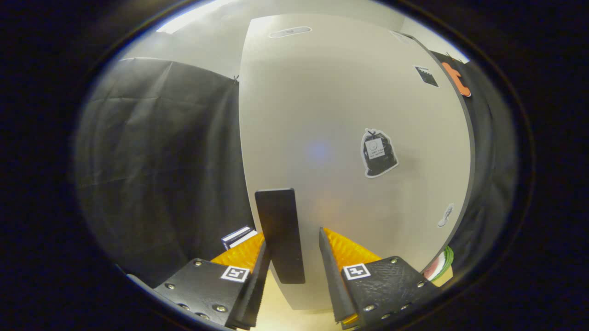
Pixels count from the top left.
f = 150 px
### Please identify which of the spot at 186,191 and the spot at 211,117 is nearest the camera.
spot at 186,191

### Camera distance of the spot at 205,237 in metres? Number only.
0.574

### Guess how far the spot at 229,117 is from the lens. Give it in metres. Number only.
0.755

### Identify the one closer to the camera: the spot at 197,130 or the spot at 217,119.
spot at 197,130

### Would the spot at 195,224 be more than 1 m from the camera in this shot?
No.

